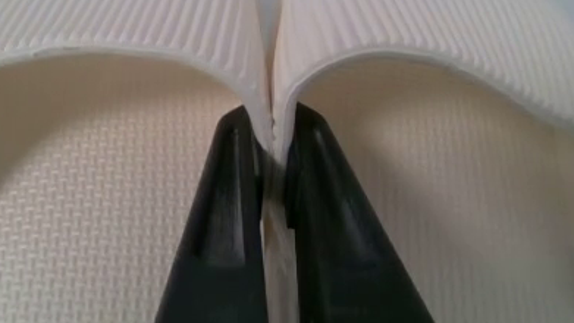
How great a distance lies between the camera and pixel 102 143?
8.60 inches

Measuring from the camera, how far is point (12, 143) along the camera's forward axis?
20.9cm

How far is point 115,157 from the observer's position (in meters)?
0.216

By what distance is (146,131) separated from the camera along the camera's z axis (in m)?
0.222

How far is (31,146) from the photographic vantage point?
0.213 metres

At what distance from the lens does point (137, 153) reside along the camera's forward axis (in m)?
0.218

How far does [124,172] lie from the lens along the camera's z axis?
0.213 metres

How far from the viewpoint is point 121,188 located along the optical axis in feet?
0.682

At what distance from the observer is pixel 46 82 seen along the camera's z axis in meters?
0.210
